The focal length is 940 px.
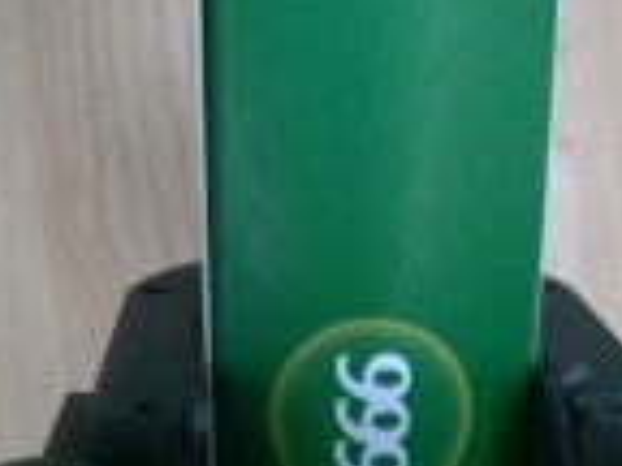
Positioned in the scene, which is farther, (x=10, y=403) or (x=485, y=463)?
(x=10, y=403)

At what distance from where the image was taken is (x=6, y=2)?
0.299 m

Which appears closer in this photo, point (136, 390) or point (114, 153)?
point (136, 390)

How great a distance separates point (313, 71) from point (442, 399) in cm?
3.0

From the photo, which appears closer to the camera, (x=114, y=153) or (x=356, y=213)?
(x=356, y=213)

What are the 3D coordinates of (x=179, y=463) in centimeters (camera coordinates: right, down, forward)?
(-1.1, 1.9, 7.4)

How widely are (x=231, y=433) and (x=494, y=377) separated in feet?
0.077

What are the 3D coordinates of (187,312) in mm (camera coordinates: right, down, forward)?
(-12, 8, 93)

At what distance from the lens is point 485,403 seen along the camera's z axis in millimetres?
82

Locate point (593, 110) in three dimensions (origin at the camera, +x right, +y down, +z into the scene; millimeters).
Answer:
(97, -42, 330)

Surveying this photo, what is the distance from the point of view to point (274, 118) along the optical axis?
7.8 centimetres

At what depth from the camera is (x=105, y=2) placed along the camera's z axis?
0.303 meters

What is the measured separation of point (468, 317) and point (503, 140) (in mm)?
15

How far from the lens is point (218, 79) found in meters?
0.077

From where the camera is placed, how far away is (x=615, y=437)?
2.97 inches

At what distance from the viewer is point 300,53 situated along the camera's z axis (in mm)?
77

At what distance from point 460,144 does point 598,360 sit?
2.4 cm

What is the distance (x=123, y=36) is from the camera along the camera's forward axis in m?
0.305

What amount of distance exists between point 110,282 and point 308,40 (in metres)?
0.247

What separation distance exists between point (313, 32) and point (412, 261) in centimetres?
2.0

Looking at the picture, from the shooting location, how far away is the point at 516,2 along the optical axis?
7.7cm
